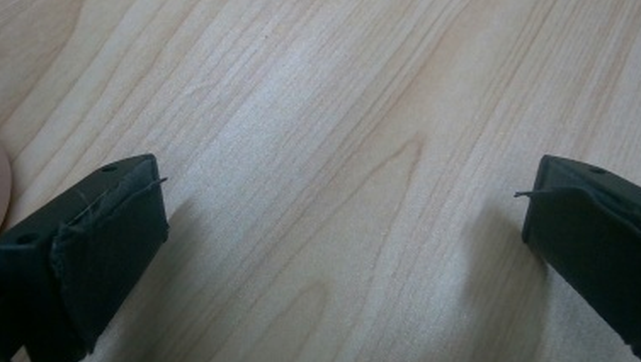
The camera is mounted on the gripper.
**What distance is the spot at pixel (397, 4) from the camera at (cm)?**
I'd estimate 12.7 centimetres.

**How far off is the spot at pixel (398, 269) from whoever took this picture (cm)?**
Around 9.3 centimetres.

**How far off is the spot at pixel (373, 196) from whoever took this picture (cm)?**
I'd estimate 10.0 centimetres.

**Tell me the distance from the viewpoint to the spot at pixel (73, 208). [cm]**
Looks like 6.2 centimetres.

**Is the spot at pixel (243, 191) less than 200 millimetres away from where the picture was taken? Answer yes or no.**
Yes.

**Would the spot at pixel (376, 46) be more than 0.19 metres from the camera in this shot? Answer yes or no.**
No.

